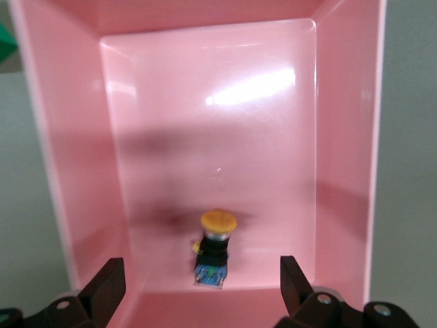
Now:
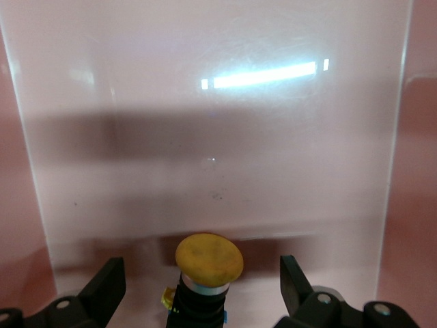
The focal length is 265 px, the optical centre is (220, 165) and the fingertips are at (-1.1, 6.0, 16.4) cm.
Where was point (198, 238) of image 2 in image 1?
[212, 211]
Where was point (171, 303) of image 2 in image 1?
[198, 250]
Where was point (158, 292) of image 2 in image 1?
[191, 245]
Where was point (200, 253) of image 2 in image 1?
[214, 217]
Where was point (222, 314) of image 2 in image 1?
[226, 254]
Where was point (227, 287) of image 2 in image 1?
[228, 236]
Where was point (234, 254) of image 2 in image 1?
[232, 218]
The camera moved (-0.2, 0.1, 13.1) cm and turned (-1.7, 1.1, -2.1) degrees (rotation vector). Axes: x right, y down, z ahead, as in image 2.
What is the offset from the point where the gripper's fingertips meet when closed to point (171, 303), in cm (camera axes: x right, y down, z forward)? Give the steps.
Match in image 1: (198, 250)
Lens distortion: small
Without the rotation = (198, 250) rotated by (1.7, -1.1, 2.1) degrees = (190, 241)
Parallax in y = 241 - 303 = -62 px
Pixels from centre = 241 - 165 = 76 px
Depth = (focal length × move down - pixels from centre × move ahead) / parallax = (265 × 0.1 - 76 × 13.1) / (-62) = (26.5 - 995.6) / (-62) = -969.1 / (-62) = 15.6 cm
Right of the camera = (x - centre x) × depth / focal length = (171 - 220) × 15.6 / 265 = -2.9 cm
Down from the camera = (y - centre y) × depth / focal length = (303 - 165) × 15.6 / 265 = 8.1 cm
Offset = (right, down, depth) - fingertips = (-2.9, 8.1, 15.6) - (-1.1, 6.0, 16.4) = (-1.8, 2.1, -0.8) cm
Would the fingertips close on that exact spot? no
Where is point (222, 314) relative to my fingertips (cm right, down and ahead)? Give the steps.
Match in image 1: (226, 254)
Lens distortion: small
Without the rotation = (226, 254) rotated by (1.7, -1.1, 2.1) degrees = (218, 245)
Parallax in y = 245 - 314 = -69 px
Pixels from centre = 245 - 165 = 80 px
Depth = (focal length × move down - pixels from centre × move ahead) / parallax = (265 × 0.1 - 80 × 13.1) / (-69) = (26.5 - 1048) / (-69) = -1021.5 / (-69) = 14.8 cm
Right of the camera = (x - centre x) × depth / focal length = (222 - 220) × 14.8 / 265 = 0.1 cm
Down from the camera = (y - centre y) × depth / focal length = (314 - 165) × 14.8 / 265 = 8.3 cm
Offset = (right, down, depth) - fingertips = (0.1, 8.3, 14.8) - (-1.1, 6.0, 16.4) = (1.2, 2.3, -1.6) cm
Would the fingertips close on that exact spot? no
